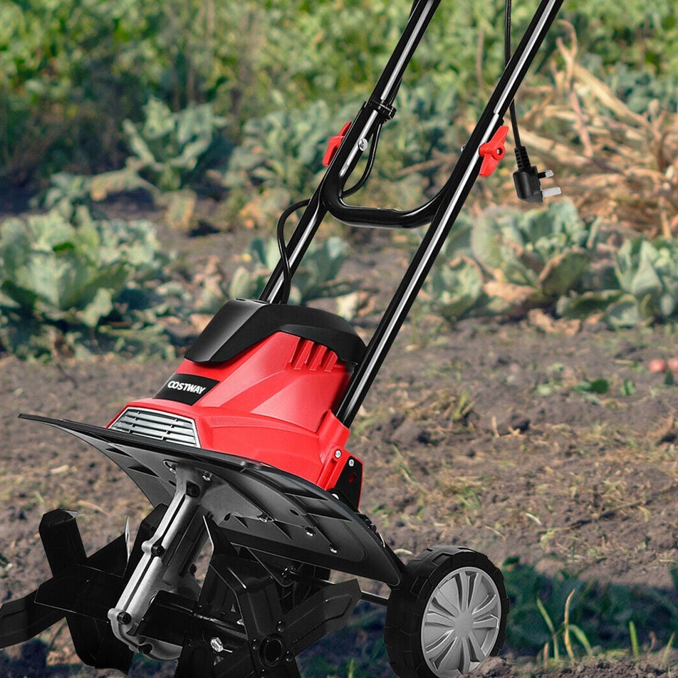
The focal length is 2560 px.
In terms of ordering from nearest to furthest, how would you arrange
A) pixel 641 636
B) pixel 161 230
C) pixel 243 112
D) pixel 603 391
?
pixel 641 636, pixel 603 391, pixel 161 230, pixel 243 112

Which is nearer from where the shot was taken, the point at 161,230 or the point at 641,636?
the point at 641,636

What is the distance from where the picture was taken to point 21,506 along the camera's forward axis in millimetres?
7200

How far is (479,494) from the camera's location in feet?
23.3

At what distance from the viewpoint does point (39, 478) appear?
752 centimetres

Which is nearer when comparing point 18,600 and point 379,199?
point 18,600

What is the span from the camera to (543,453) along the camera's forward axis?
7.52 meters

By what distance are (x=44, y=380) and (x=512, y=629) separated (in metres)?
3.54

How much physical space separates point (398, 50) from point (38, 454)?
9.37 feet

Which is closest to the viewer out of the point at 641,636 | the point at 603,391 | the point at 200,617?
the point at 200,617

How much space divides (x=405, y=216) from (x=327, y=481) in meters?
0.53

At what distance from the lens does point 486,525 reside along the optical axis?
6.75m

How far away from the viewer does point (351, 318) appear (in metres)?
10.2

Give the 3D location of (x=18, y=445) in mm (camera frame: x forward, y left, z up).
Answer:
(7965, 999, -331)

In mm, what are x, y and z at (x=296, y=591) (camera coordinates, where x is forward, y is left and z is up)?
(4898, 81, -483)

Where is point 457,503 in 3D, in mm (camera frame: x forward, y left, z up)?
(7019, -324, -449)

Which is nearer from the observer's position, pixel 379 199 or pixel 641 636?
pixel 641 636

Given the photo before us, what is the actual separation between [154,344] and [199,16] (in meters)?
8.70

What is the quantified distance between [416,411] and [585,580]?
197 cm

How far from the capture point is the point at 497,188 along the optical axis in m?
12.6

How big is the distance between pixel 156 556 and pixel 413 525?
238cm

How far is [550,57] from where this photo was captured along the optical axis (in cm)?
1672

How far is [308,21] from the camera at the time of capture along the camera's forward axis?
18.3 meters
